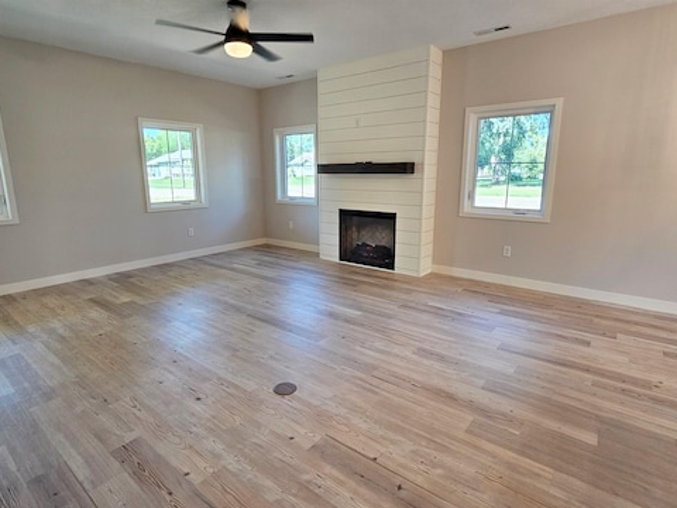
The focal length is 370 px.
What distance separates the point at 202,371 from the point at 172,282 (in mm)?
2362

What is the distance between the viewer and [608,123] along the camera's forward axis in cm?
368

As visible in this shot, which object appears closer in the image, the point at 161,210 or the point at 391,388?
the point at 391,388

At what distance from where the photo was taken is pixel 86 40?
4.02 m

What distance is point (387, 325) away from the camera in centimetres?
333

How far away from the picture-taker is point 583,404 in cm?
222

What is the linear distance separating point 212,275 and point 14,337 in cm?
214

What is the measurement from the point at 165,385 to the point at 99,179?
3.62m

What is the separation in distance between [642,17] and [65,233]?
259 inches

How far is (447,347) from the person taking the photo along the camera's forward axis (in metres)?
2.90

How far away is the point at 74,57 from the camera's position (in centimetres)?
437

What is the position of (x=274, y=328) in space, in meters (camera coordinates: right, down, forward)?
(-0.57, 0.66, 3.26)

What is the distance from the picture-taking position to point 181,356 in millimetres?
2775

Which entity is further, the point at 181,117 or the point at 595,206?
the point at 181,117

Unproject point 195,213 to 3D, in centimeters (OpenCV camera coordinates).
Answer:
(-233, -65, 592)

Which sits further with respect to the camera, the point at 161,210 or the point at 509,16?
the point at 161,210

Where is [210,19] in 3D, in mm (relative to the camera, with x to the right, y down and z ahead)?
(-1225, -2247, 3502)

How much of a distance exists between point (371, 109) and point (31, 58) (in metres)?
3.97

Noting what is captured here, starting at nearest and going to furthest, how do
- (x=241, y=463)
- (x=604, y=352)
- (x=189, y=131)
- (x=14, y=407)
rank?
(x=241, y=463), (x=14, y=407), (x=604, y=352), (x=189, y=131)

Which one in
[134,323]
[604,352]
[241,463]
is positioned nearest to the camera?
[241,463]

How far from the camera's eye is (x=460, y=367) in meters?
2.61

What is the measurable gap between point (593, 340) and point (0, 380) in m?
4.38

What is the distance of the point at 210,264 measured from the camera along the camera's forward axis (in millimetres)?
5482
